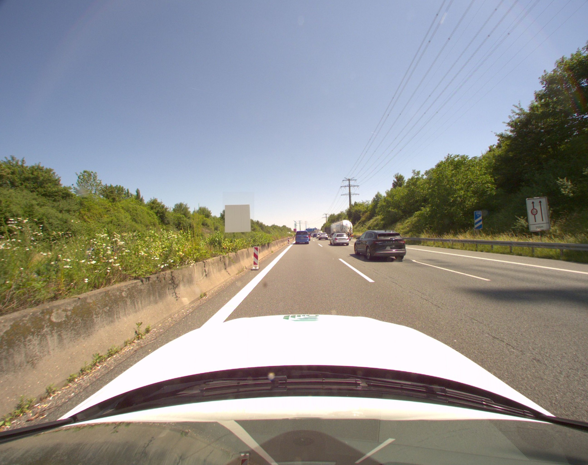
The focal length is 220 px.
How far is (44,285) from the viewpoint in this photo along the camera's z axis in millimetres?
2706

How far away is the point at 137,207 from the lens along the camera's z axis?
35.2m

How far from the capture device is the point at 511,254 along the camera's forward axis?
1286 centimetres

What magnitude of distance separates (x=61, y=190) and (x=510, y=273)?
137 feet

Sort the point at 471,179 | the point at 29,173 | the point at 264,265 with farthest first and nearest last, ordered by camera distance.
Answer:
the point at 29,173 > the point at 471,179 > the point at 264,265

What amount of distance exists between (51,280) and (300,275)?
20.5 feet

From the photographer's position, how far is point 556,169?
56.4 feet

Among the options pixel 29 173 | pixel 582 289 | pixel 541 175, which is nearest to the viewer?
pixel 582 289

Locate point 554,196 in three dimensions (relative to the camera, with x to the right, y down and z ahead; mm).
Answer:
(19009, -2517, 16290)

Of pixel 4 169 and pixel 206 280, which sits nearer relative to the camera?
pixel 206 280

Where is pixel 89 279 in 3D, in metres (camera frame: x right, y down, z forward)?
(-2.97, 0.69, 3.14)

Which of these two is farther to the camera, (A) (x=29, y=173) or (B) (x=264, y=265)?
(A) (x=29, y=173)

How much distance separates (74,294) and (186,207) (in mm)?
60906

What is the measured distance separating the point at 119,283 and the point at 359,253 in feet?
41.8

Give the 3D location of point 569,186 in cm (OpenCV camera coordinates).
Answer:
(1869, -304, 1518)

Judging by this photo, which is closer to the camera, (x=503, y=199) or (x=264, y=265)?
(x=264, y=265)

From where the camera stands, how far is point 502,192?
71.7 ft

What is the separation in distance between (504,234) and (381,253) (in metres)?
13.7

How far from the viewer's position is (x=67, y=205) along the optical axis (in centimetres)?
2627

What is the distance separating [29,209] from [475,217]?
3919cm

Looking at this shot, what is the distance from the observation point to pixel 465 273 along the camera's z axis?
763cm

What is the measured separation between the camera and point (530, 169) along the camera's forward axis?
64.0 feet

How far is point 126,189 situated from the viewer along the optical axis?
4651cm
